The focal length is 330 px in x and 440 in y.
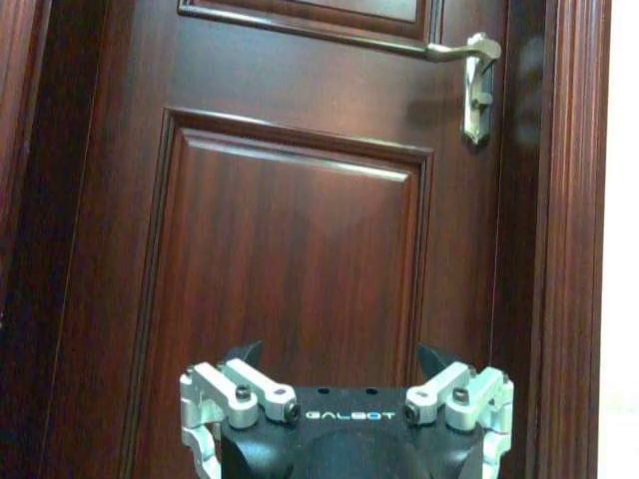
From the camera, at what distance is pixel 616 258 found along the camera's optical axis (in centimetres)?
43.7

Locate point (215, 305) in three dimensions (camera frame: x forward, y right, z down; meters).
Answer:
(0.513, -0.174, 0.076)

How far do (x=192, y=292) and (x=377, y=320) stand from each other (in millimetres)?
296

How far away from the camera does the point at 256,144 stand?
0.53m

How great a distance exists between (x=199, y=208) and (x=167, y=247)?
0.07 metres

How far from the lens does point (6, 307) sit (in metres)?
0.41

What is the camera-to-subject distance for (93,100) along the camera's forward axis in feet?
1.68

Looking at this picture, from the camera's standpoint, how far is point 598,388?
1.301ft

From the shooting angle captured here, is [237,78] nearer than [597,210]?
No

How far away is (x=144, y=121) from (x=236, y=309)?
0.27m

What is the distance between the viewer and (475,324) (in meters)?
0.52

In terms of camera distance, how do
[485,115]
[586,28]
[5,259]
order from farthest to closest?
[485,115] > [586,28] > [5,259]

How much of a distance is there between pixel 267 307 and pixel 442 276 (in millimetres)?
285

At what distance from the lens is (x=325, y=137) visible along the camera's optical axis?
0.54 metres

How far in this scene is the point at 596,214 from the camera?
418mm

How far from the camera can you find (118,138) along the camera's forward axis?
1.702 feet

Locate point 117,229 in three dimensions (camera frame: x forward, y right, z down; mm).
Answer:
(509, -328, -15)

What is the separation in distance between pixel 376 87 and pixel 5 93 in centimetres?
51.2

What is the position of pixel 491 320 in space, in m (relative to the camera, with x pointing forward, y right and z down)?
(0.517, 0.264, 0.094)

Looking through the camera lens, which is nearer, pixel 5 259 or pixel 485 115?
pixel 5 259

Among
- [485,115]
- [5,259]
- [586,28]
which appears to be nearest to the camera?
[5,259]

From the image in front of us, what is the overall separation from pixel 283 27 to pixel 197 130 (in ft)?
0.63

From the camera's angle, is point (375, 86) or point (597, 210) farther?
point (375, 86)
